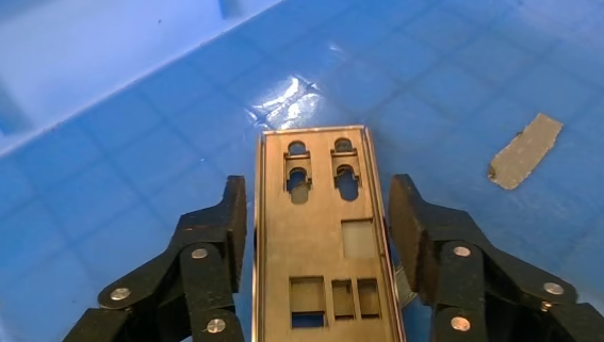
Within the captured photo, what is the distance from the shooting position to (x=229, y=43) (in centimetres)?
24.0

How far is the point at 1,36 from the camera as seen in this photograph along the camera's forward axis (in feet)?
0.568

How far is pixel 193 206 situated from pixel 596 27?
219 mm

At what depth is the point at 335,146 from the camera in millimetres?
190

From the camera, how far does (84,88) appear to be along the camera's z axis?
208mm

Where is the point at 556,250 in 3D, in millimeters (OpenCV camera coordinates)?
(89, 28, 164)

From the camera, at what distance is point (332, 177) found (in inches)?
7.03

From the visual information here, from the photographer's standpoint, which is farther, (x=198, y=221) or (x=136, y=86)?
(x=136, y=86)

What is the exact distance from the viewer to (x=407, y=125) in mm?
203

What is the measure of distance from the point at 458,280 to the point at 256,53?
165 millimetres

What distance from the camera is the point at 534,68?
0.222 m

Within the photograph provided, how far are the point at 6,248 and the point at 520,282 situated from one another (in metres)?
0.173

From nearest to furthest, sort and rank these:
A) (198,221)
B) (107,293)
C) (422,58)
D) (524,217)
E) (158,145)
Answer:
(107,293) < (198,221) < (524,217) < (158,145) < (422,58)

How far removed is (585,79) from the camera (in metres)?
0.217

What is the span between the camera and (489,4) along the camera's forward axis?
254 mm

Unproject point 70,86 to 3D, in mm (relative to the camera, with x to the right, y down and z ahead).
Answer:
(-103, -37, 203)

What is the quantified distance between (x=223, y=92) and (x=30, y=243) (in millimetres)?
103

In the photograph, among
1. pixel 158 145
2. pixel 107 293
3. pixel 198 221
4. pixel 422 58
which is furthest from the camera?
pixel 422 58

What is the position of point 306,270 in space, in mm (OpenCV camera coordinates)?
(1, 33, 154)

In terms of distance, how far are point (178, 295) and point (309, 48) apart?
159 mm

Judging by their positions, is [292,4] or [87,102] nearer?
[87,102]

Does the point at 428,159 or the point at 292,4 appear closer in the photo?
the point at 428,159
